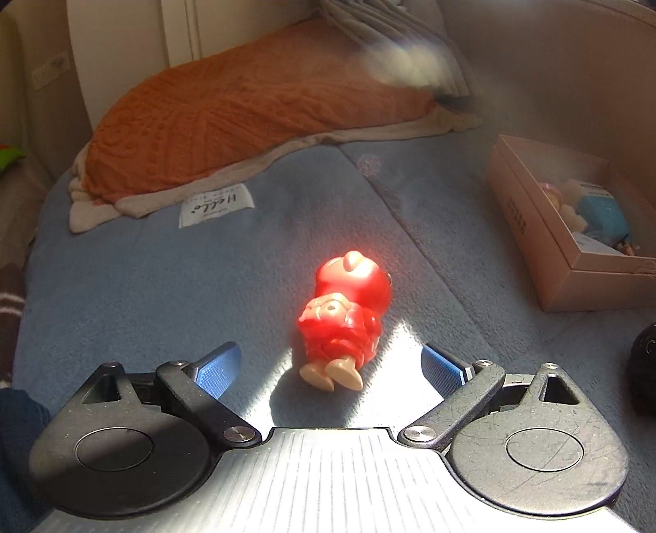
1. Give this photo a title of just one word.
Figurine
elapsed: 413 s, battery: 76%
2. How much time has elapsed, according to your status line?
413 s
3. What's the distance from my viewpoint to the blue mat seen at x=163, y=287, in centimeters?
24.1 centimeters
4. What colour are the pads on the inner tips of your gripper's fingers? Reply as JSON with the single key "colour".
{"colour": "blue"}
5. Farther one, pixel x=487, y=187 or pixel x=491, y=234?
pixel x=487, y=187
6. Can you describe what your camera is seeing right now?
A small glossy toy figure is lying on a soft blue surface, in front of my open gripper, with a patch of bright light falling on it. Behind it there is a bunched-up orange blanket with a pale edge. Off to the right is an open box with a few small items inside.
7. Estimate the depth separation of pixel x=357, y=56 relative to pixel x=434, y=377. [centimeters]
32.8 centimeters
